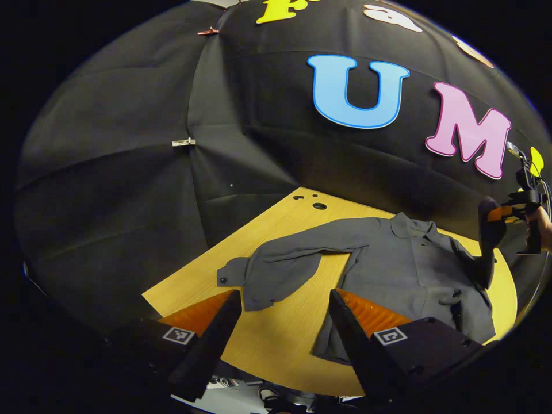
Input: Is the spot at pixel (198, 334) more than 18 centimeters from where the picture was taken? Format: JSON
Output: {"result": false}
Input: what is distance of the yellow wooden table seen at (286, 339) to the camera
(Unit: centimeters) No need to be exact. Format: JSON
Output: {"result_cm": 22}
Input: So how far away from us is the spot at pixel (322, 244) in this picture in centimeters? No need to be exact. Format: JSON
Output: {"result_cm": 43}
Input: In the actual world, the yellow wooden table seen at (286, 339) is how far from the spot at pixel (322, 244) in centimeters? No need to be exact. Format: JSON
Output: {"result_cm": 27}
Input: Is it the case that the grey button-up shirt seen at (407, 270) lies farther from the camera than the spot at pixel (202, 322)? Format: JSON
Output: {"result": true}
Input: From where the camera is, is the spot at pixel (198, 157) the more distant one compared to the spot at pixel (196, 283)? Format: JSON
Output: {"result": true}
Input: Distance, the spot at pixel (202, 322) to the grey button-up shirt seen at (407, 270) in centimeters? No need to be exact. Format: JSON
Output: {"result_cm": 46}
